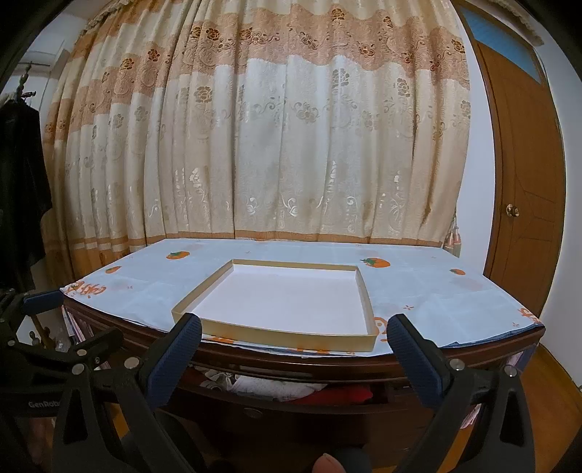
A string stretched from the spot at <388, 70> to the spot at <358, 387> would measure 93 centimeters.
The spot at <405, 175> is at a depth of 67 centimeters.
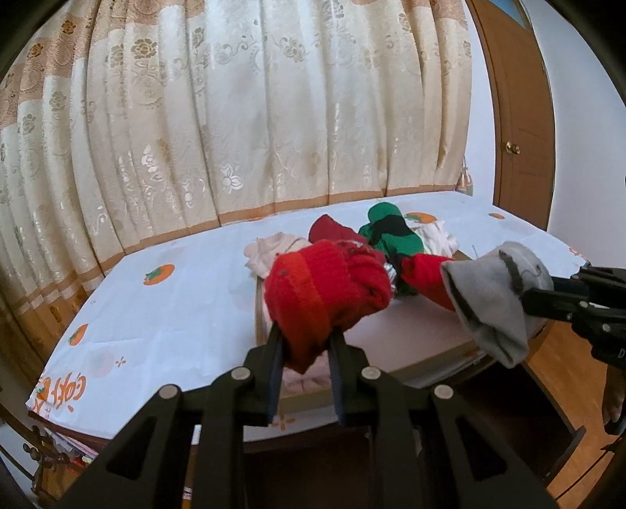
A string stretched from the spot at <459, 103> to the spot at <241, 325> would measure 91 centimeters.
The spot at <435, 115> is at a depth of 56 centimeters.
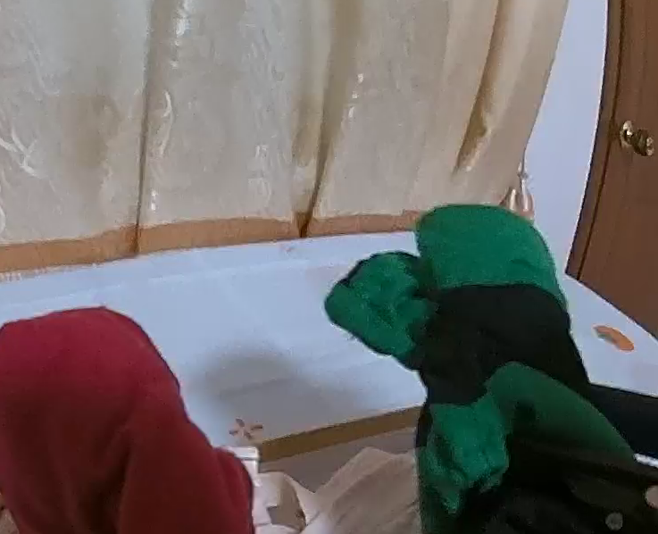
A string stretched from the spot at <46, 463> to the spot at <364, 195> would measure 54 centimeters.
The spot at <335, 20> is at a depth of 52 centimeters.
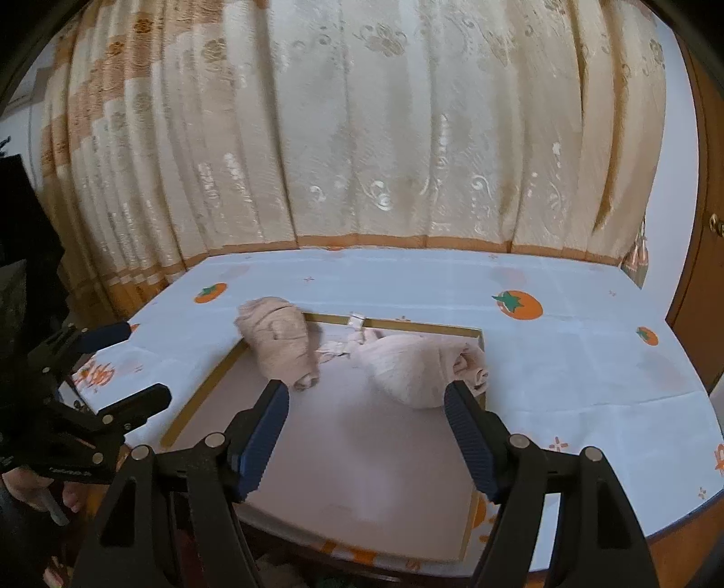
A string stretched from the spot at <405, 413> to the spot at <446, 436> would measure 5 centimeters.
The spot at <554, 387> is at a depth of 25 centimeters.
